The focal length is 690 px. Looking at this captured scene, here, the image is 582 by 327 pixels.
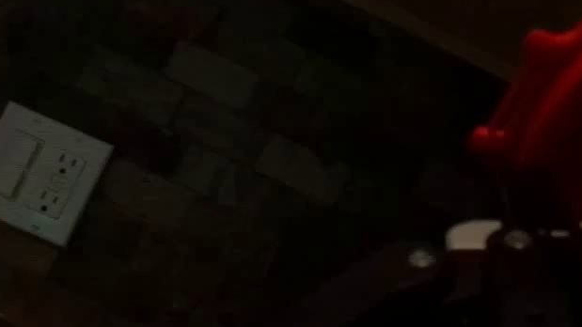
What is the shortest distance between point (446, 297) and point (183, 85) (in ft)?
2.175

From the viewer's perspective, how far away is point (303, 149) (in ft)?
2.475

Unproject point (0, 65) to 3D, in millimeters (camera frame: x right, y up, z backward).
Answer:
(-297, 103, -761)

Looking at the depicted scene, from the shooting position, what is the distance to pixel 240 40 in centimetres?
76.0

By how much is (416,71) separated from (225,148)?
225 mm

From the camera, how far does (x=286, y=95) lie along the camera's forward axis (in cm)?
75.7

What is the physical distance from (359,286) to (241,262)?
0.648 m

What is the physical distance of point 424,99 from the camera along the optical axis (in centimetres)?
75.5

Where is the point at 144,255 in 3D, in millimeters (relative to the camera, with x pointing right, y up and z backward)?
(-150, -95, -751)

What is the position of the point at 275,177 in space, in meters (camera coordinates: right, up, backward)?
(-0.016, -0.014, -0.754)

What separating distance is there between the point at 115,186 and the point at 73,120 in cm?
8.1

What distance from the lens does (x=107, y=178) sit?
75.4 cm

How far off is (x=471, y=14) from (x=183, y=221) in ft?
1.205

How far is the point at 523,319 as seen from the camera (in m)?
0.093

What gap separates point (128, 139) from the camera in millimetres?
756

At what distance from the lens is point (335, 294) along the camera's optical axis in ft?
0.360

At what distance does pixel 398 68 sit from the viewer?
0.757 m
